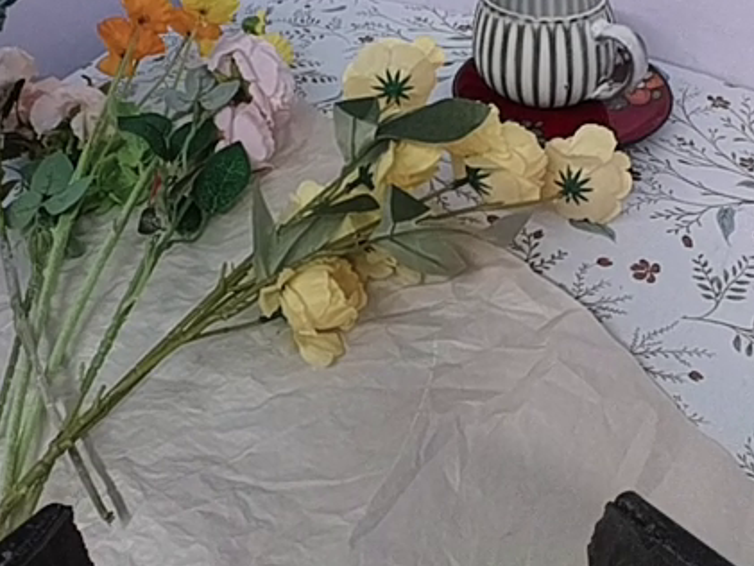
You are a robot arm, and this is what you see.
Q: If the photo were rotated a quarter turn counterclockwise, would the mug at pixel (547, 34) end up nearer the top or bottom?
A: Top.
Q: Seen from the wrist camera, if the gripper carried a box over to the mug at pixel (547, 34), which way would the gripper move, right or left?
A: Right.
